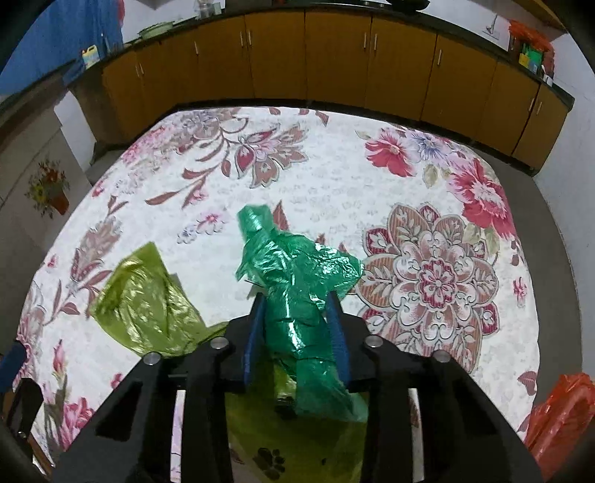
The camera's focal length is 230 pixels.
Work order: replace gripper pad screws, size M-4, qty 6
Q1. What is the direct line distance between the dark green plastic bag at (298,282) and the yellow-green bag at (145,301)?
A1. About 9.5 centimetres.

Q2. Which sits closer to the camera, point (351,233) or point (434,349), in this frame?
A2. The closer one is point (434,349).

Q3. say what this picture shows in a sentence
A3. A black gripper reaches over a table with a flowered cover, where green and yellow-green plastic bags are lying.

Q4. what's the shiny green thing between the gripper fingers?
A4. It's a crumpled green plastic bag or wrapped bundle.

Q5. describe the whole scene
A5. A two-fingered gripper is over a table covered in a floral cloth, with a shiny green plastic bundle between its fingers and yellow-green plastic near it. Behind the table is a row of brown cabinets under a dark countertop. Some red plastic is at the right edge and blue fabric hangs at the upper left.

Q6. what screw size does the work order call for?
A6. The work order calls for M-4 screws.

Q7. does the dark green plastic bag at (298,282) sit closer to the lens than the floral tablecloth at (335,178) does
(yes/no)
A7. Yes

